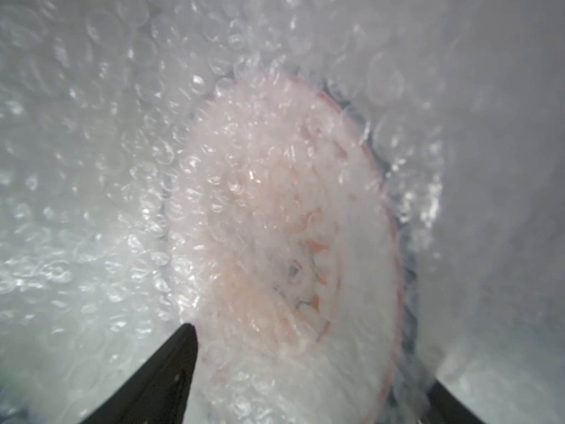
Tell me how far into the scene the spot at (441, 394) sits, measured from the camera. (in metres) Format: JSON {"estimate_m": 0.064}
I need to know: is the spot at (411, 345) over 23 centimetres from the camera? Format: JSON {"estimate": false}
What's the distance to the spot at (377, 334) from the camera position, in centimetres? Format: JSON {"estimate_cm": 13.9}
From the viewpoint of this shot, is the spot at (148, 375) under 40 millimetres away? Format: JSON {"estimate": false}
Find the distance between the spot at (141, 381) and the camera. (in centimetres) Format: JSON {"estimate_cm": 6.8}
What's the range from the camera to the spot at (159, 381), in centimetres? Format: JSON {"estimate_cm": 7.3}
